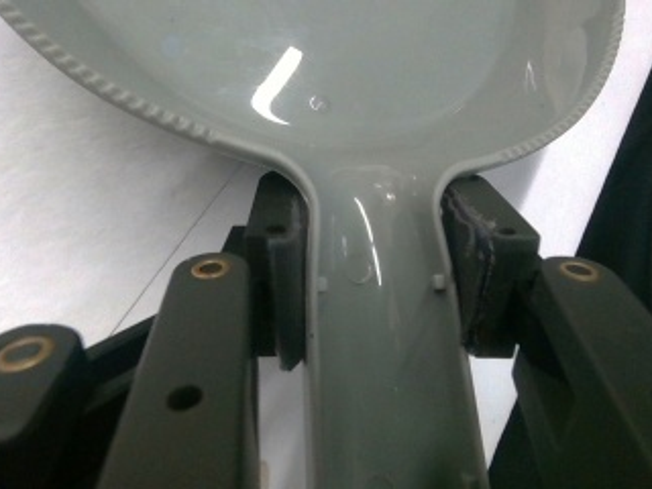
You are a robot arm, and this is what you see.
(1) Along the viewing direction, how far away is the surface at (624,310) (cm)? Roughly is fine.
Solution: It's 7 cm away.
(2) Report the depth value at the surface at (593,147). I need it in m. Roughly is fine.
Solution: 0.16 m, roughly.
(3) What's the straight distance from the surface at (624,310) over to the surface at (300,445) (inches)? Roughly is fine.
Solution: About 3 in.
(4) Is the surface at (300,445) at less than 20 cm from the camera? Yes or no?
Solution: Yes.
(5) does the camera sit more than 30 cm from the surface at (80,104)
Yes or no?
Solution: No.
